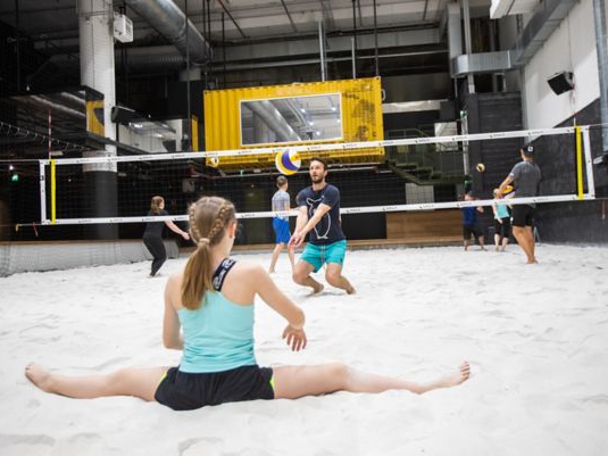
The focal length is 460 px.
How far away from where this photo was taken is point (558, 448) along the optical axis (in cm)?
156

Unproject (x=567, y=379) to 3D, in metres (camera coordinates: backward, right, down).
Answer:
(-2.19, 1.25, 0.72)

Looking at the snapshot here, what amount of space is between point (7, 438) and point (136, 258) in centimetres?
1191

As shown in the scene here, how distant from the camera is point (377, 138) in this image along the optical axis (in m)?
12.6

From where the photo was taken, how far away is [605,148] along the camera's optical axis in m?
8.18

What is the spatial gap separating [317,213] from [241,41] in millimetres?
13362

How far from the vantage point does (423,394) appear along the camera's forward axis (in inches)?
80.5

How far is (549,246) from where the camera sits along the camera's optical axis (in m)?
11.3

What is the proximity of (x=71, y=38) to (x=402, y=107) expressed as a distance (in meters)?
12.1

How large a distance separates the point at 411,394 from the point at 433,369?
48 cm

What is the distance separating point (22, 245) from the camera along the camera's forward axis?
370 inches

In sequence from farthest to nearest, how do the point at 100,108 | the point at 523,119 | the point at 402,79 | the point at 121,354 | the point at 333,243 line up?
the point at 402,79 > the point at 523,119 > the point at 100,108 > the point at 333,243 > the point at 121,354

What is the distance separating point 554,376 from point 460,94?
576 inches

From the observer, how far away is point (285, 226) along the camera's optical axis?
7.70 meters

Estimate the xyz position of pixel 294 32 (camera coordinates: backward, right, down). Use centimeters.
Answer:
(-1590, -32, -678)

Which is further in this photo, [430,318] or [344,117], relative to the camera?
[344,117]

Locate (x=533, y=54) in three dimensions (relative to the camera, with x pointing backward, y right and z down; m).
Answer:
(-12.44, 6.20, -4.70)

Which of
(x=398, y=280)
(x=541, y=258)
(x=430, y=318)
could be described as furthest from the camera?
(x=541, y=258)

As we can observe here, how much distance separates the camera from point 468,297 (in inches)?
174

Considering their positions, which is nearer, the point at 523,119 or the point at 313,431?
the point at 313,431

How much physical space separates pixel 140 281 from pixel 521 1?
1023cm

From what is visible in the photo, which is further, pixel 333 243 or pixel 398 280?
pixel 398 280

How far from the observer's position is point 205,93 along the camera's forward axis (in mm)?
13115
